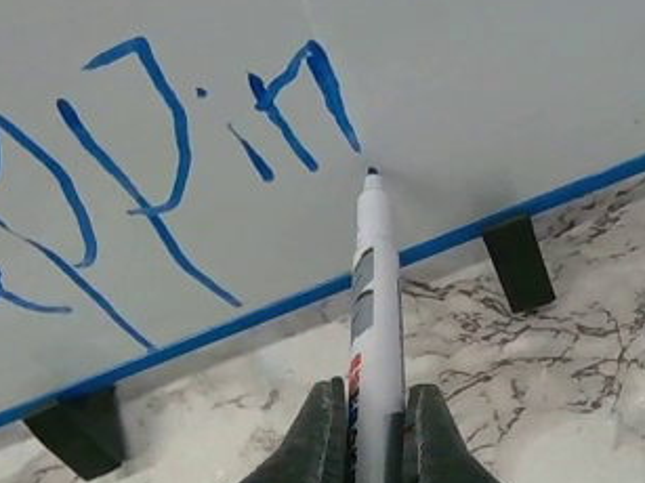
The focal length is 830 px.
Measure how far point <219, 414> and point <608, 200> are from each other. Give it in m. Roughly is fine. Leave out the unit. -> 0.13
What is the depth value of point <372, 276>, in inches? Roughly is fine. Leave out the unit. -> 7
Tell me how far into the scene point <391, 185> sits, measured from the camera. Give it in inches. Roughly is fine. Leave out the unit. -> 8
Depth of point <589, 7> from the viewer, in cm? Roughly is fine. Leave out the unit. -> 17
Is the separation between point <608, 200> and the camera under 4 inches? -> No.
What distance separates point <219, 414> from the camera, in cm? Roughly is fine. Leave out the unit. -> 26
